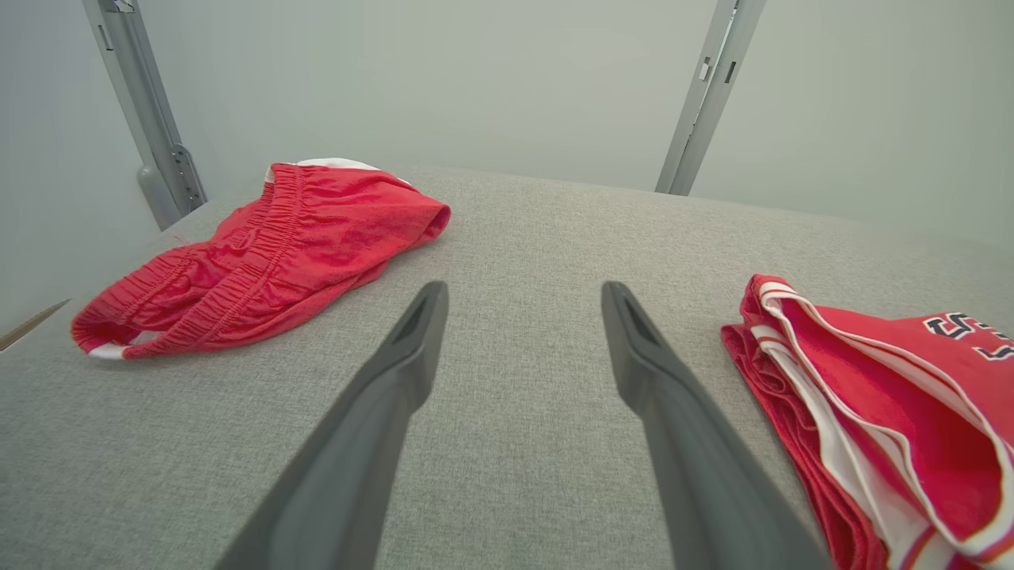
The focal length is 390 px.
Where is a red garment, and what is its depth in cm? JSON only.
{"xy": [307, 242], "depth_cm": 24.7}
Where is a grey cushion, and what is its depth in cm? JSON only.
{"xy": [149, 444], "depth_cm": 17.7}
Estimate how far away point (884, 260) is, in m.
0.387
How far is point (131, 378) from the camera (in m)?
0.202
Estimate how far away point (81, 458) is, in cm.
16.8
